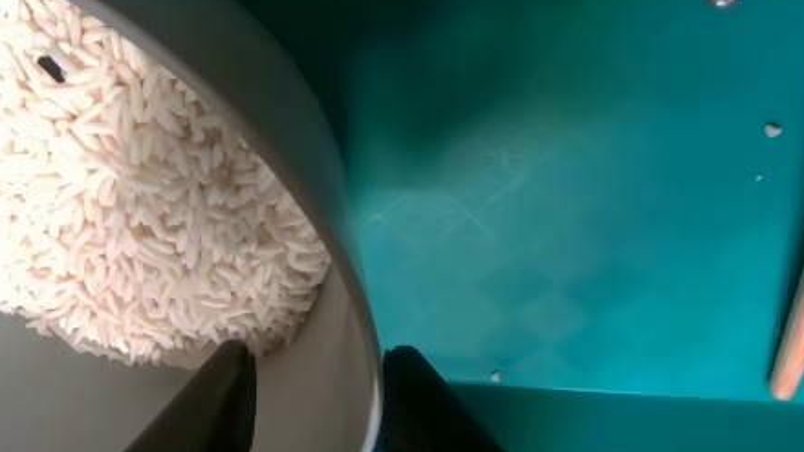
Query: Current distance from fingertips to the teal tray near x=552, y=97? In cm, please. Use a full sentence.
Result: The teal tray near x=552, y=97 is located 6.0 centimeters from the end effector's fingertips.
